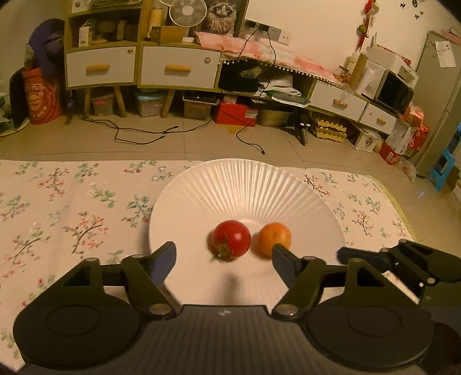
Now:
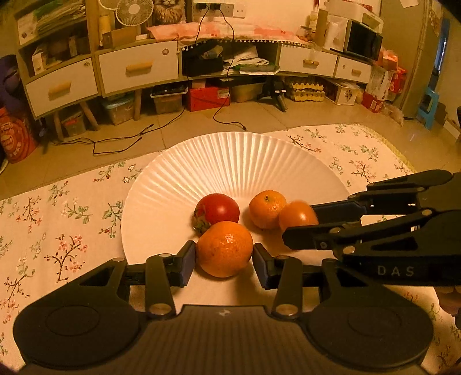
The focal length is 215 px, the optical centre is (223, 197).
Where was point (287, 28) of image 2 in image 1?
[325, 65]
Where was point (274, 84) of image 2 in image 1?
[301, 117]
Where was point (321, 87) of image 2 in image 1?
[344, 129]
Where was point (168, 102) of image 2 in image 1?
[198, 109]
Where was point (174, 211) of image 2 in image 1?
[195, 219]
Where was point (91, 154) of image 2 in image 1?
[113, 138]
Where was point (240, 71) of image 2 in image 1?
[272, 96]
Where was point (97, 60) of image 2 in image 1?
[141, 51]
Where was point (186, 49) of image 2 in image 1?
[227, 63]
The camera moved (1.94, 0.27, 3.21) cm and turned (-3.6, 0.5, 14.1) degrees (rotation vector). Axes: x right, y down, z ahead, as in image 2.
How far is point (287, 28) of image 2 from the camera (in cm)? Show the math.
Match in image 1: (325, 65)
Lens distortion: too large to triangulate
Estimated depth: about 106.7 cm
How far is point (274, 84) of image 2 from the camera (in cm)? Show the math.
Match in image 1: (301, 117)
Lens distortion: too large to triangulate
Estimated depth: about 108.8 cm
